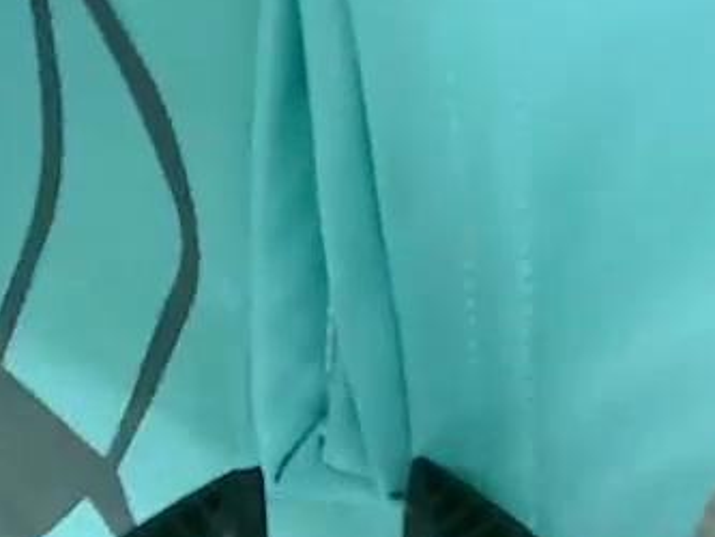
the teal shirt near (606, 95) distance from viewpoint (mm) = 115
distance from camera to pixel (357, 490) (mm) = 128
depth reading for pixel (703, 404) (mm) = 127
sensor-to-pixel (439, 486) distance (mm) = 122
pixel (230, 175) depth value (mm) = 124
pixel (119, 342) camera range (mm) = 131
